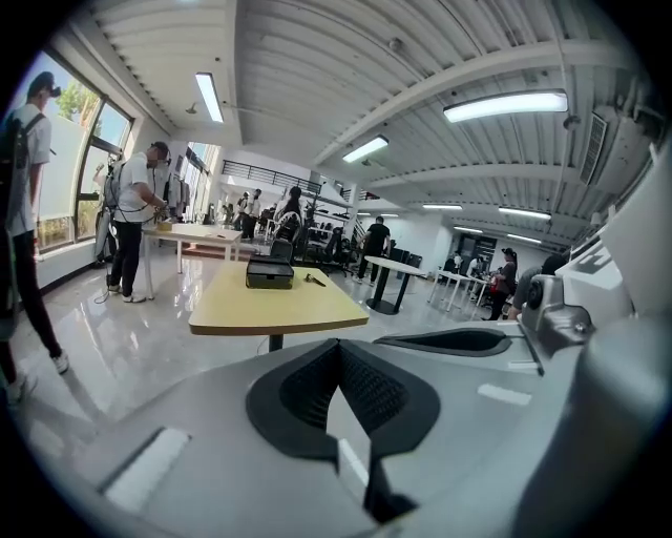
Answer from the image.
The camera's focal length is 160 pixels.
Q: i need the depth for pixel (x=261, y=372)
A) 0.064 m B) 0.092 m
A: A
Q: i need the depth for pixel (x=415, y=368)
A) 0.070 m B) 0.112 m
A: A
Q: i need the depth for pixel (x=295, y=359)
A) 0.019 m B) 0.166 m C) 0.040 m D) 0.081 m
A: D
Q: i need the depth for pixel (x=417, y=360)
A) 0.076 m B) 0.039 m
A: A
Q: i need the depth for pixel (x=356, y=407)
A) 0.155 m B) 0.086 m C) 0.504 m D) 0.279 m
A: B
